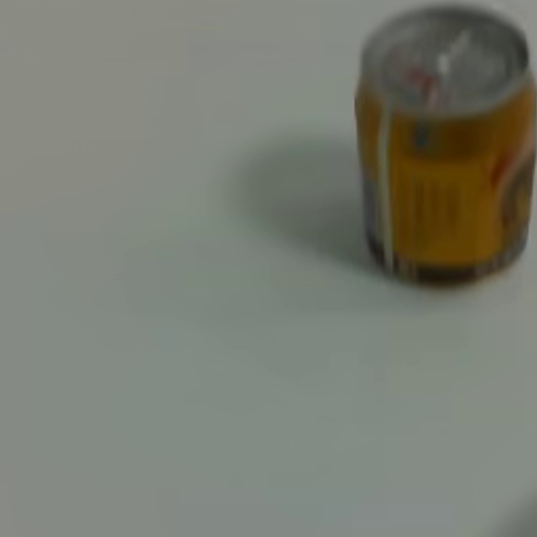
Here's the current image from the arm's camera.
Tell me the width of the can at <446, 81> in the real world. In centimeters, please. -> 6.5 cm.
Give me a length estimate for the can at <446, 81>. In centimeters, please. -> 10.6 cm.
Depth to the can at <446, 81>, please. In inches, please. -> 18.2 in.
